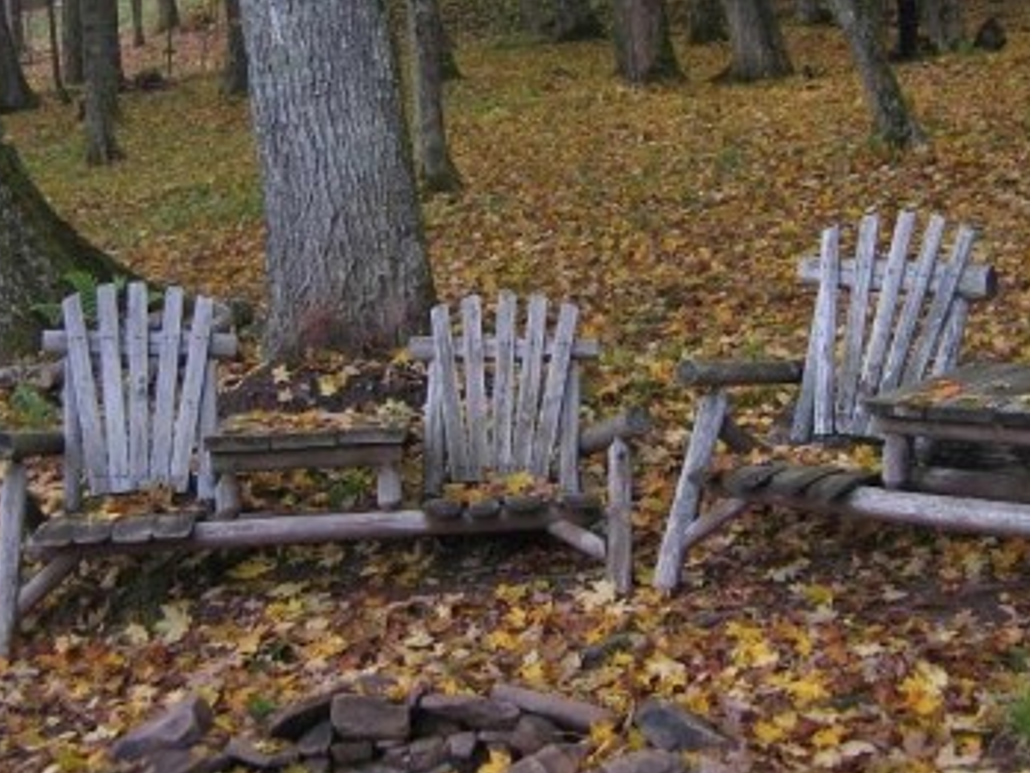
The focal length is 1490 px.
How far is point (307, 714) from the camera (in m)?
4.320
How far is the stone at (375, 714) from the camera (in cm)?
425.0
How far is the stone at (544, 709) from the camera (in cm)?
420.7
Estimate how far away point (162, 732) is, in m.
4.242
